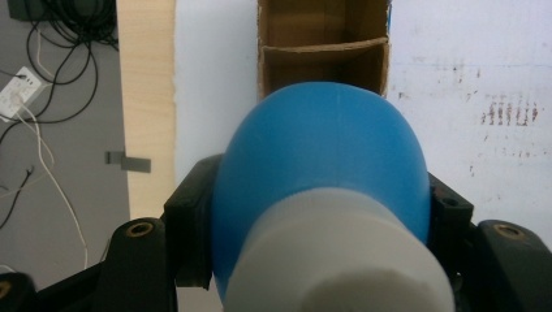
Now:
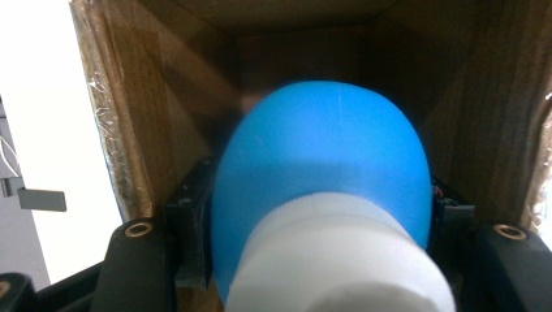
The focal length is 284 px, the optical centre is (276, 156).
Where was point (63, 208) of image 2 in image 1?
[148, 171]
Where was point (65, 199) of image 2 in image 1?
[151, 165]
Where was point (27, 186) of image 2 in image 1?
[127, 154]
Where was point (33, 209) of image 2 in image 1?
[128, 171]
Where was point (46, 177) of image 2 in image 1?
[141, 149]
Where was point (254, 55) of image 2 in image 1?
[281, 79]
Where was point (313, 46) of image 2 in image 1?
[314, 76]
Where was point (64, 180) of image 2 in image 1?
[153, 151]
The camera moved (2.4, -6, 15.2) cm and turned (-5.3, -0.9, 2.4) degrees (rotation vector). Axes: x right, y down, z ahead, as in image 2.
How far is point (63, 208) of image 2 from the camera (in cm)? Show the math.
Same point in image 1: (148, 171)
Lens distortion: small
Without the rotation = (148, 171) rotated by (5.3, 0.9, -2.4) degrees = (154, 150)
Parallax in x = 154 − 63 = 91 px
Pixels from centre = 154 − 276 = -122 px
Depth = (focal length × move right − pixels from centre × move ahead) ÷ parallax = (284 × 2.4 − (-122) × 15.2) ÷ 91 = (681.6 − (-1854.4)) ÷ 91 = 2536 ÷ 91 = 27.9 cm
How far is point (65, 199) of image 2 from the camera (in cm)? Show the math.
Same point in image 1: (151, 165)
Lens distortion: small
Without the rotation = (151, 165) rotated by (5.3, 0.9, -2.4) degrees = (156, 144)
Parallax in x = 156 − 65 = 91 px
Pixels from centre = 156 − 276 = -120 px
Depth = (focal length × move right − pixels from centre × move ahead) ÷ parallax = (284 × 2.4 − (-120) × 15.2) ÷ 91 = (681.6 − (-1824)) ÷ 91 = 2505.6 ÷ 91 = 27.5 cm
